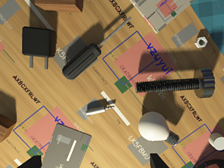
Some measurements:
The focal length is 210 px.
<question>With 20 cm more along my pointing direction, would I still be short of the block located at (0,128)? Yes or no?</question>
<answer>no</answer>
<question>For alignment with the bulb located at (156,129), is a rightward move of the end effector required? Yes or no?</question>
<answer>yes</answer>
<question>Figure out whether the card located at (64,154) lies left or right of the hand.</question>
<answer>left</answer>
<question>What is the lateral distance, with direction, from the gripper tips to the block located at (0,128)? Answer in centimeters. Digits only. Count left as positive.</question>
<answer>14</answer>
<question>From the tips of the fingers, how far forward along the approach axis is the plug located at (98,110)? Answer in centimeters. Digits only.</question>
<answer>16</answer>
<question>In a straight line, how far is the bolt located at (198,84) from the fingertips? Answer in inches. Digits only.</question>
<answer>7</answer>
